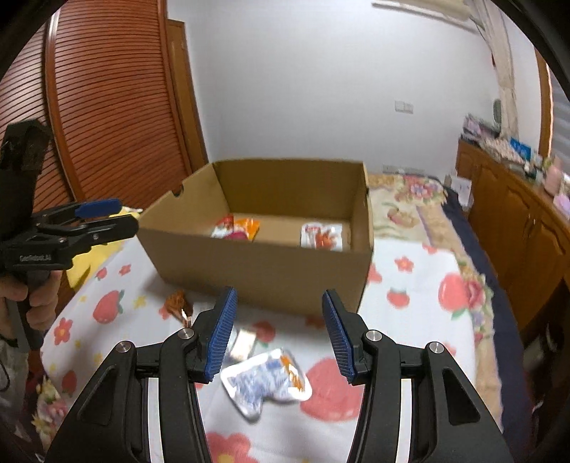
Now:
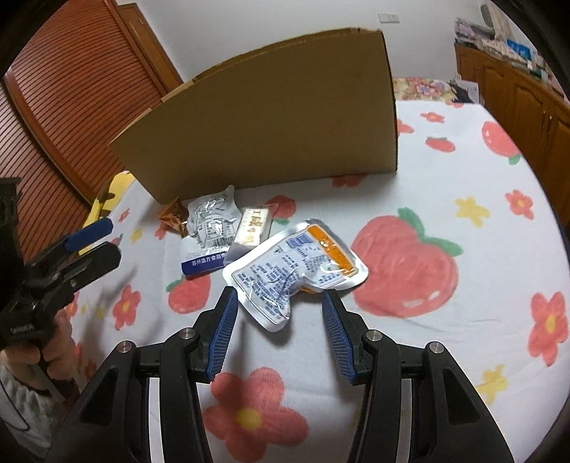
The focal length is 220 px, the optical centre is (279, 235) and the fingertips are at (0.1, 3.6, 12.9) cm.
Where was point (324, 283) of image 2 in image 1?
[283, 395]
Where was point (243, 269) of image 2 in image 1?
[235, 377]
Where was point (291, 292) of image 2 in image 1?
[263, 398]
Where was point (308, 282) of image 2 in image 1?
[274, 395]
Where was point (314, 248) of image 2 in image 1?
[282, 372]
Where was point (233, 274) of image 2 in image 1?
[228, 378]
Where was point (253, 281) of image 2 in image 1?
[240, 386]
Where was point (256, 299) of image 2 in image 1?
[241, 397]
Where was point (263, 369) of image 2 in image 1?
[239, 434]
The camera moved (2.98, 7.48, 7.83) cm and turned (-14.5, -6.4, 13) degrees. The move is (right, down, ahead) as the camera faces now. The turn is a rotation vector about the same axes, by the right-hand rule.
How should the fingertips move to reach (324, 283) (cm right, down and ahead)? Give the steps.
Match in image 1: (283, 395)
Lens distortion: too large to triangulate
Depth ≈ 12.7 cm
Right of the camera ≈ 2.7 cm
Down from the camera ≈ 2.9 cm
Offset = (right, down, depth) - fingertips = (2.7, 2.9, 12.7) - (0.1, 3.6, 12.9) = (2.6, -0.7, -0.2) cm
Would the fingertips close on that exact spot? maybe
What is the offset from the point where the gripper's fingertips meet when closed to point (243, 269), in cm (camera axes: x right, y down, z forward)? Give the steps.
Match in image 1: (235, 377)
Lens distortion: noticeable, but triangulation still works here
Corrected for the turn = (235, 377) rotated by (14.5, 6.4, -13) degrees = (287, 310)
Parallax in x = 287 - 243 = 44 px
Pixels from centre = 287 - 279 = 8 px
Depth = (focal length · move right - pixels from centre · move ahead) / parallax = (220 · 2.98 - 8 · 7.83) / 44 = (655.6 - 62.64) / 44 = 592.96 / 44 = 13.5 cm
Right of the camera = (x - centre x) · depth / focal length = (243 - 279) · 13.5 / 220 = -2.2 cm
Down from the camera = (y - centre y) · depth / focal length = (269 - 235) · 13.5 / 220 = 2.1 cm
Offset = (right, down, depth) - fingertips = (-2.2, 2.1, 13.5) - (0.1, 3.6, 12.9) = (-2.3, -1.5, 0.6) cm
Would the fingertips close on that exact spot? maybe
